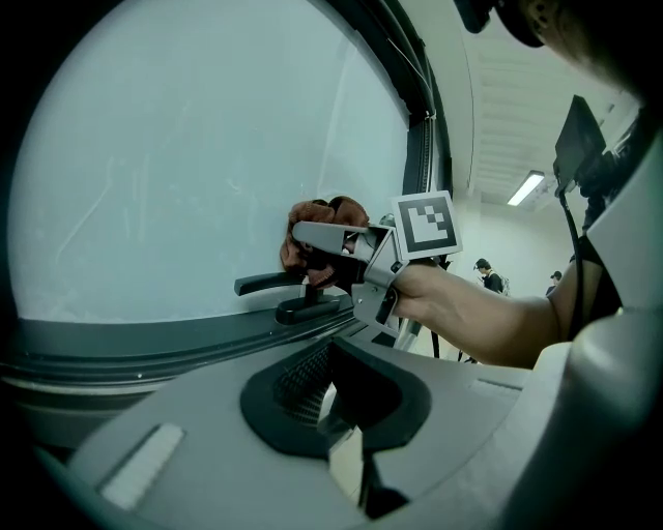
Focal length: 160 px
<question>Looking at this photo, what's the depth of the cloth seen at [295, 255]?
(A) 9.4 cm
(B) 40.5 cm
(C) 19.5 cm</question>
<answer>(C)</answer>
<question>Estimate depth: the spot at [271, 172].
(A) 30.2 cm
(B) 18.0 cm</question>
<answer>(B)</answer>
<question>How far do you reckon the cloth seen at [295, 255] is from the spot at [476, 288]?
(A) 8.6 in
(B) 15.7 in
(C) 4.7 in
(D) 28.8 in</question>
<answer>(A)</answer>
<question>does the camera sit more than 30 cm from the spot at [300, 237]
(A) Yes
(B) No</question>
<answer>(B)</answer>
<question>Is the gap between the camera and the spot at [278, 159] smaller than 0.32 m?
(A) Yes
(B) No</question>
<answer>(A)</answer>
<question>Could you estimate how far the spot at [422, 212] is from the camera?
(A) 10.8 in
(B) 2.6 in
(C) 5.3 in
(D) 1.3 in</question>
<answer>(C)</answer>
